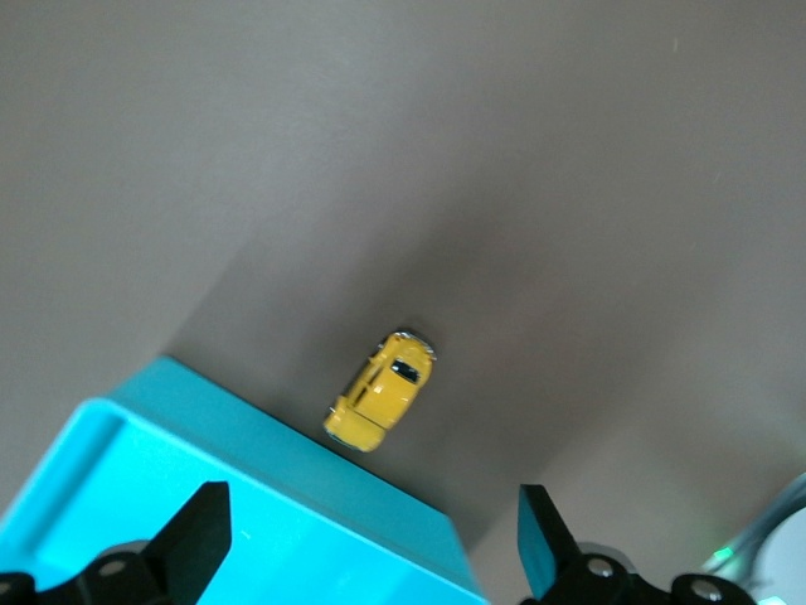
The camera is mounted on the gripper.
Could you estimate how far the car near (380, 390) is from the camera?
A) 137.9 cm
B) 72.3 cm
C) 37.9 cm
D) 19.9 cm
C)

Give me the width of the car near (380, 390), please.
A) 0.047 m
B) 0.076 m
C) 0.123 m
A)

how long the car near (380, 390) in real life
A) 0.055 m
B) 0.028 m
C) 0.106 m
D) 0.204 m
C)

